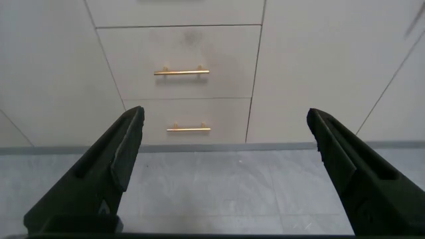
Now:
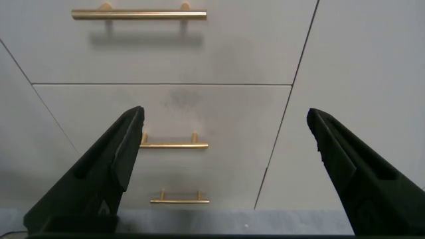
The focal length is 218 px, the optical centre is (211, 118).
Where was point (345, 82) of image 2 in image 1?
[298, 24]
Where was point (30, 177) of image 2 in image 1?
[78, 112]
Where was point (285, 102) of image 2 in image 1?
[260, 41]
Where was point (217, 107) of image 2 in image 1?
[215, 45]
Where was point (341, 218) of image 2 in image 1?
[316, 154]
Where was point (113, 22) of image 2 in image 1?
out of view
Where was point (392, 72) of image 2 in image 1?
[327, 16]
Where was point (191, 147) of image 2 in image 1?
[197, 77]
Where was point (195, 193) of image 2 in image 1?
[200, 128]
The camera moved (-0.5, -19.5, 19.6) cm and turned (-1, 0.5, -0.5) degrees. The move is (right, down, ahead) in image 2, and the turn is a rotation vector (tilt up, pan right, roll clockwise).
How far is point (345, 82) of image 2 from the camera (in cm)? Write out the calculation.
In image 1: (298, 24)
Lens distortion: small
With the camera's turn undone = (298, 24) rotated by (1, -0.5, 0.5) degrees = (297, 21)
Shift in y = 21 − 82 = -61 px
Pixels from centre = 21 − 118 = -97 px
Depth = (focal length × move down − pixels from centre × move ahead) ÷ shift = (218 × (-19.5) − (-97) × 19.6) ÷ (-61) = (-4251 − (-1901.2)) ÷ (-61) = -2349.8 ÷ (-61) = 38.5 cm
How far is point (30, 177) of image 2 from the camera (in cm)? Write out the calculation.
In image 1: (78, 112)
Lens distortion: small
With the camera's turn undone = (78, 112) rotated by (1, -0.5, 0.5) degrees = (75, 107)
Shift in y = 107 − 177 = -70 px
Pixels from centre = 107 − 118 = -11 px
Depth = (focal length × move down − pixels from centre × move ahead) ÷ shift = (218 × (-19.5) − (-11) × 19.6) ÷ (-70) = (-4251 − (-215.6)) ÷ (-70) = -4035.4 ÷ (-70) = 57.6 cm
